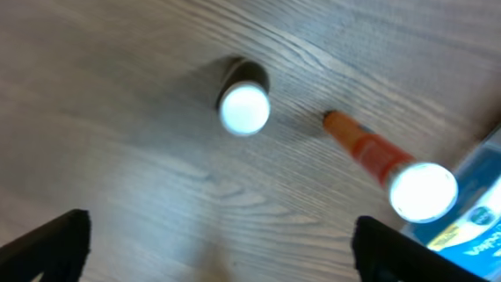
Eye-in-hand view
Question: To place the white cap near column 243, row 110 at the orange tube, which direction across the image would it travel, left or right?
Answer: Right.

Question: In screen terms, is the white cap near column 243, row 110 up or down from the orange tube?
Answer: Up.

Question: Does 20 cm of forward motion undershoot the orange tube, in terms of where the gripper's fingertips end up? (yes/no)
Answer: No.

